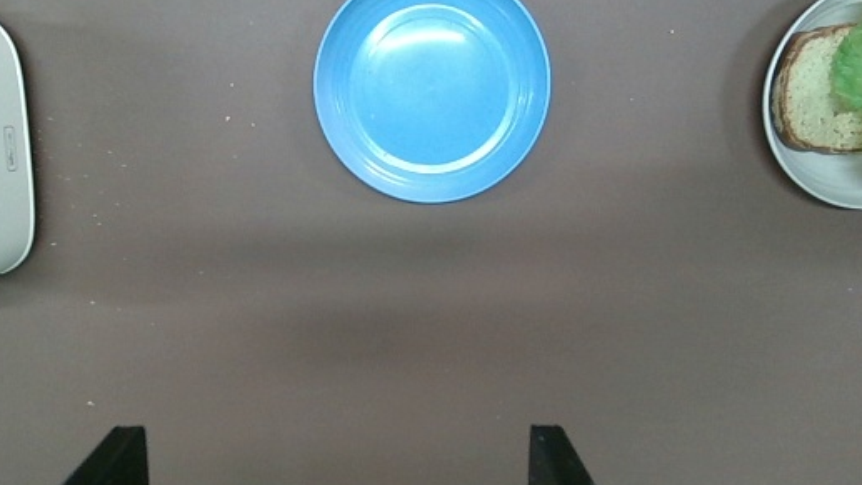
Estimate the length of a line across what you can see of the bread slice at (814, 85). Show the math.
Real size ≈ 10.5 cm
Edge pixels: (807, 32), (825, 153)
Size in the image = √((825 - 807)² + (153 - 32)²) = 122 px
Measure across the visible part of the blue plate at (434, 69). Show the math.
Real size ≈ 19.9 cm
Edge pixels: (348, 0), (514, 166)
Size in the image = √((514 - 348)² + (166 - 0)²) = 235 px
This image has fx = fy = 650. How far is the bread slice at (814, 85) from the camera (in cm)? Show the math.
Distance from the camera = focal length · real size / size in the image = 650 · 10.5 / 122 = 55.9 cm
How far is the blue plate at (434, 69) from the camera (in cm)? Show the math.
Distance from the camera = focal length · real size / size in the image = 650 · 19.9 / 235 = 55.0 cm
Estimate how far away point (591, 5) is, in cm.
55.8
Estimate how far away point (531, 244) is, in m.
0.59
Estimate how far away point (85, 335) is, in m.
0.61
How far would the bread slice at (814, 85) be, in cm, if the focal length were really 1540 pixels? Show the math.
Distance from the camera = focal length · real size / size in the image = 1540 · 10.5 / 122 = 132.5 cm
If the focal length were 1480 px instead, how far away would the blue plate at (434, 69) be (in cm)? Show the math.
Distance from the camera = focal length · real size / size in the image = 1480 · 19.9 / 235 = 125.3 cm
